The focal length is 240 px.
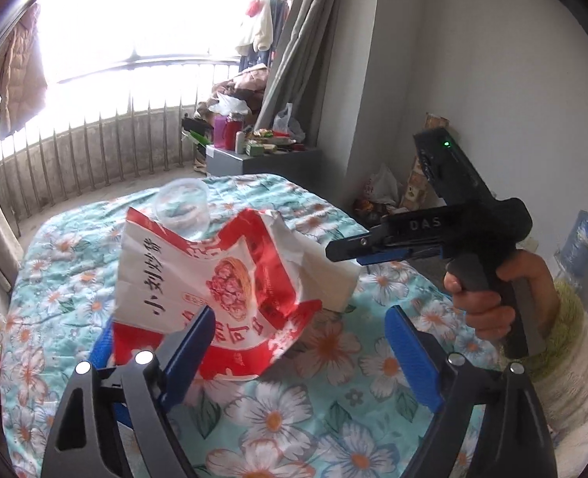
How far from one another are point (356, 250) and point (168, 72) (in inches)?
88.59

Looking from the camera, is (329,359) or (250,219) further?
(250,219)

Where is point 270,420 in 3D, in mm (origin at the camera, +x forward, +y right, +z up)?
(145, -18, -138)

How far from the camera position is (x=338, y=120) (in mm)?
1310

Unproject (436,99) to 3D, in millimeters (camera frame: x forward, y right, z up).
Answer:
(1267, 1001, 1000)

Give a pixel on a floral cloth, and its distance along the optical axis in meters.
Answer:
(336, 406), 0.159 meters

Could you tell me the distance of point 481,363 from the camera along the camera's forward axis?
0.20 metres

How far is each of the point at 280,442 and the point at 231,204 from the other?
33.6cm

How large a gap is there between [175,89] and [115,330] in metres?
2.25

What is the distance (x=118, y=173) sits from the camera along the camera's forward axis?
1.66 m

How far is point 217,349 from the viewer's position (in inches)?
7.15

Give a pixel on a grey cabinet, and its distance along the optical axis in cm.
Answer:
(258,159), 103.0 cm

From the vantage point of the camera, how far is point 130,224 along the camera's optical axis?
7.10 inches

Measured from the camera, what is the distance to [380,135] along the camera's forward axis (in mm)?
1422

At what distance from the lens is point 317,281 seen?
0.734 feet

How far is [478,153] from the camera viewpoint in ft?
3.90

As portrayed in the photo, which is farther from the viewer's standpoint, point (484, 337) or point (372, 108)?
point (372, 108)

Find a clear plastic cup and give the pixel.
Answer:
(183, 210)

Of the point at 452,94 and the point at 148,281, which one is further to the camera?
the point at 452,94

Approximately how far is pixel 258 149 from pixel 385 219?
3.242 ft
